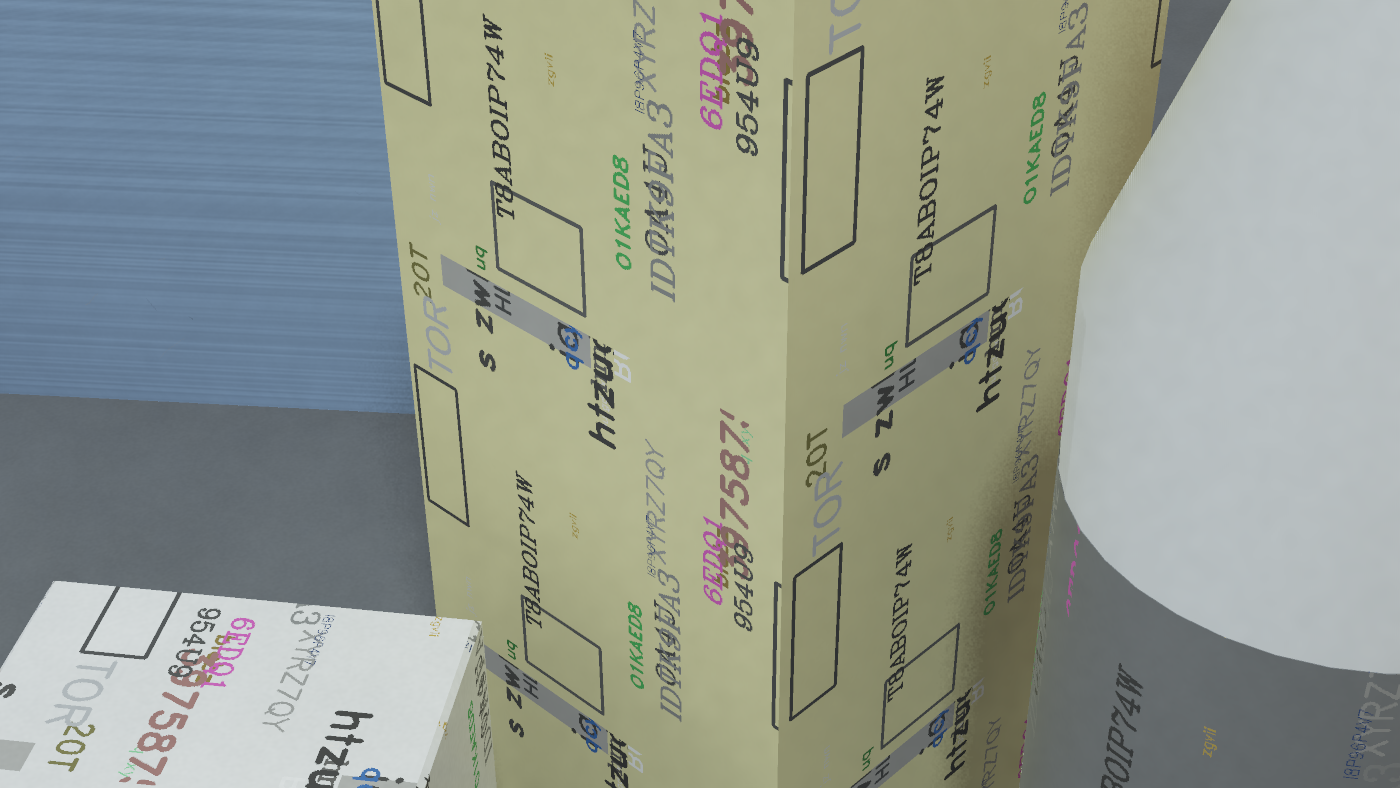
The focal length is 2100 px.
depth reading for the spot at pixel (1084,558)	22 centimeters
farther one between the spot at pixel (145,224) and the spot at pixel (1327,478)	the spot at pixel (145,224)
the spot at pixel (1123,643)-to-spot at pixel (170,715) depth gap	4 centimeters
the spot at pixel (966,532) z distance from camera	28 centimeters
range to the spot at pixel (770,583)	25 centimeters
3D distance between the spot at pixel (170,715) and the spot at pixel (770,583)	8 centimeters
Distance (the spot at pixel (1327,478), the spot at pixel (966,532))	9 centimeters
